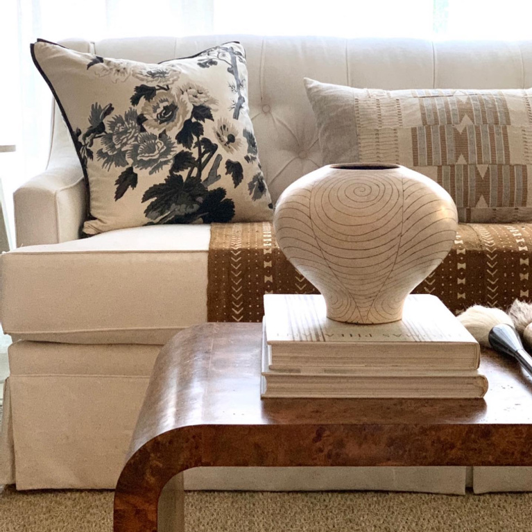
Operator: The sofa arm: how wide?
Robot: ~0.15 m
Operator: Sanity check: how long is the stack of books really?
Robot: ~0.29 m
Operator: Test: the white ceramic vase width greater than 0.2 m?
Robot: yes
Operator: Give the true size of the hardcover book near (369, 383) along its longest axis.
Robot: ~0.31 m
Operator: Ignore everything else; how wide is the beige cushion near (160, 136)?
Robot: ~0.48 m
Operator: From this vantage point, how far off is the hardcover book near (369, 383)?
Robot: ~1.53 m
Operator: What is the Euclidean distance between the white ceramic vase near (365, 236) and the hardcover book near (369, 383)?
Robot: ~0.20 m
